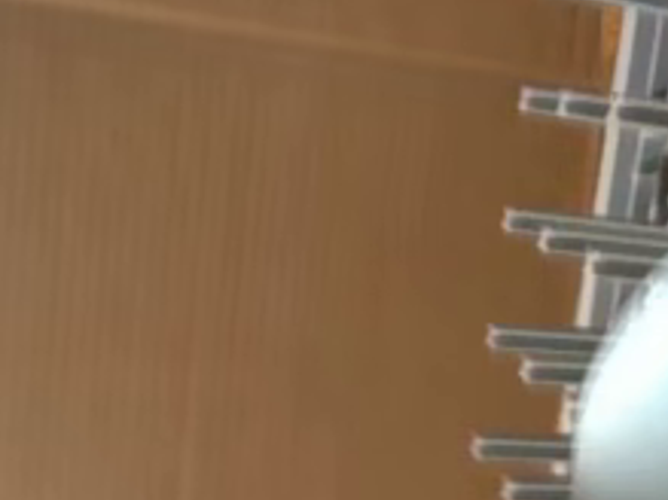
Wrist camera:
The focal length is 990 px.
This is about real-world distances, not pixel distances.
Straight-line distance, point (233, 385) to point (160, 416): 1.6 inches.
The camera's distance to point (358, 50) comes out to 21.9 inches.
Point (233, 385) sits 22.4 inches from the camera.
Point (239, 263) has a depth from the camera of 22.2 inches.
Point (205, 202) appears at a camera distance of 21.9 inches.
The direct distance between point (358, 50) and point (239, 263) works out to 5.2 inches.
